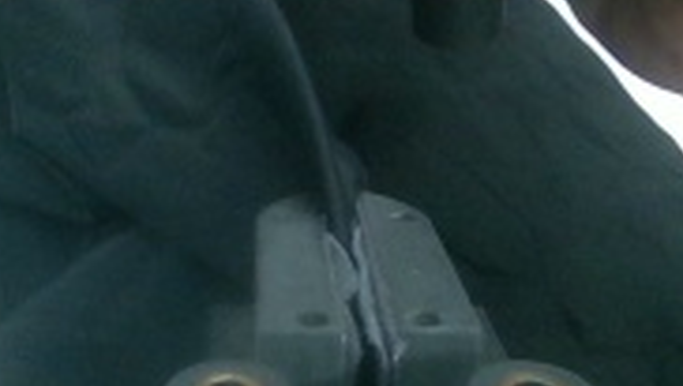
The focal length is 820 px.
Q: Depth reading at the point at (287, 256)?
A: 0.093 metres
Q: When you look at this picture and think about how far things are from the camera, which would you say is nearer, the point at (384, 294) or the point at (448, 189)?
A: the point at (384, 294)
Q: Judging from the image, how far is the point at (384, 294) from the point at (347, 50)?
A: 0.195 metres
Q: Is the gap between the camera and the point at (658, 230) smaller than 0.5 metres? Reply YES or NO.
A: YES
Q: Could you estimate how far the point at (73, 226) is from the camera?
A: 0.169 metres
